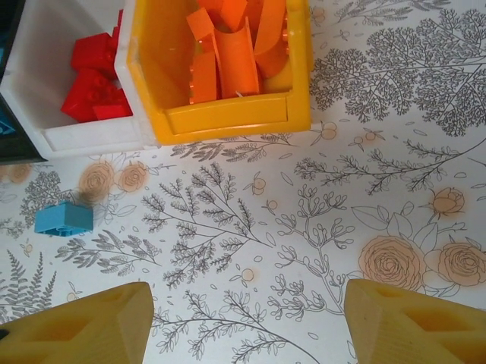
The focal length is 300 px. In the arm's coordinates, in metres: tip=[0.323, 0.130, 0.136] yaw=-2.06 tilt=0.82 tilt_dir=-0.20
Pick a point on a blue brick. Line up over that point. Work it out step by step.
Blue brick: at (64, 219)
Going straight down, the gripper lands at: (300, 289)
Error right in the picture ~ -0.184 m
Error up in the picture ~ 0.057 m
Picture right, in the arm's axes = (cos(yaw), sin(yaw)) = (cos(-2.06), sin(-2.06)) = (-0.470, -0.883)
Picture up, in the arm's axes = (-sin(yaw), cos(yaw)) = (0.883, -0.470)
Move = error right * picture right + error up * picture up = -0.184 * (-0.470, -0.883) + 0.057 * (0.883, -0.470) = (0.137, 0.136) m
Target = tip + move = (0.323, 0.130) + (0.137, 0.136) = (0.460, 0.266) m
Length of the move = sqrt(0.137**2 + 0.136**2) = 0.193 m
Lined up already (within 0.02 m)? 0.193 >= 0.02, so no
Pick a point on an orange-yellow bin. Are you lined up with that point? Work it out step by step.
Orange-yellow bin: at (228, 117)
Going straight down, the gripper lands at: (300, 289)
Error right in the picture ~ -0.037 m
Error up in the picture ~ 0.119 m
Picture right, in the arm's axes = (cos(yaw), sin(yaw)) = (cos(-2.06), sin(-2.06)) = (-0.470, -0.883)
Picture up, in the arm's axes = (-sin(yaw), cos(yaw)) = (0.883, -0.470)
Move = error right * picture right + error up * picture up = -0.037 * (-0.470, -0.883) + 0.119 * (0.883, -0.470) = (0.122, -0.023) m
Target = tip + move = (0.323, 0.130) + (0.122, -0.023) = (0.445, 0.107) m
Length of the move = sqrt(0.122**2 + (-0.023)**2) = 0.124 m
Lined up (within 0.02 m)? 0.124 >= 0.02, so no
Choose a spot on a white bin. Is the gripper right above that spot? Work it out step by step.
White bin: at (91, 136)
Going straight down, the gripper lands at: (300, 289)
Error right in the picture ~ -0.157 m
Error up in the picture ~ 0.123 m
Picture right, in the arm's axes = (cos(yaw), sin(yaw)) = (cos(-2.06), sin(-2.06)) = (-0.470, -0.883)
Picture up, in the arm's axes = (-sin(yaw), cos(yaw)) = (0.883, -0.470)
Move = error right * picture right + error up * picture up = -0.157 * (-0.470, -0.883) + 0.123 * (0.883, -0.470) = (0.182, 0.081) m
Target = tip + move = (0.323, 0.130) + (0.182, 0.081) = (0.505, 0.211) m
Length of the move = sqrt(0.182**2 + 0.081**2) = 0.199 m
Lined up (within 0.02 m)? 0.199 >= 0.02, so no
